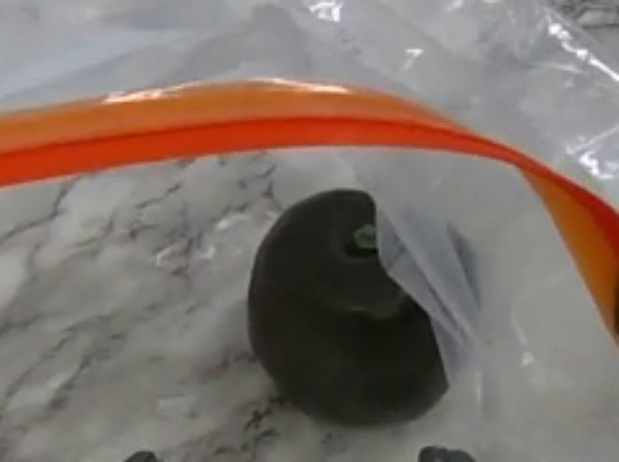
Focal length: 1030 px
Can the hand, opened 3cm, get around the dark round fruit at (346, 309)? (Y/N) N.
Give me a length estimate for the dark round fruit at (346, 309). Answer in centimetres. 6.4
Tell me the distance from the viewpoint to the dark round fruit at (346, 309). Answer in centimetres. 26.2
